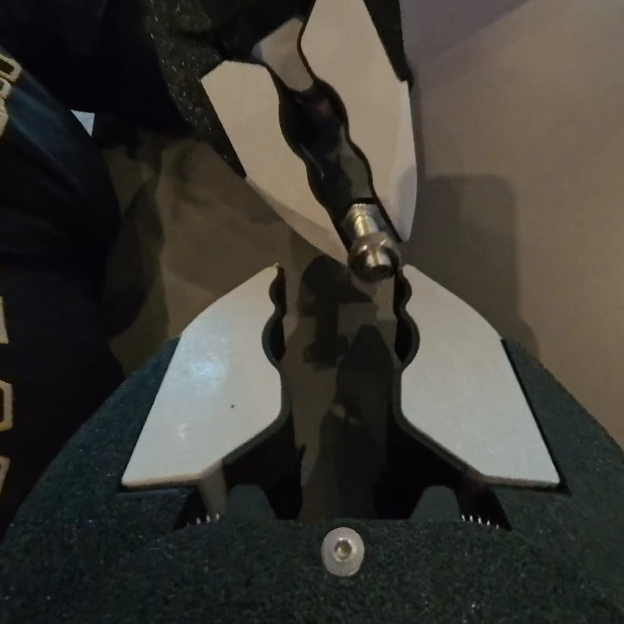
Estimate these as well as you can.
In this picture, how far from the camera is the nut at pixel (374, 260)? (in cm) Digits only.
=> 11.8
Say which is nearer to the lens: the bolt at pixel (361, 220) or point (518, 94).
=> bolt at pixel (361, 220)
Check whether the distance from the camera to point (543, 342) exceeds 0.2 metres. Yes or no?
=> No
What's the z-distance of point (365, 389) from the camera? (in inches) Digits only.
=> 6.2
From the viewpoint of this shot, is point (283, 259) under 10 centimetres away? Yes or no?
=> No
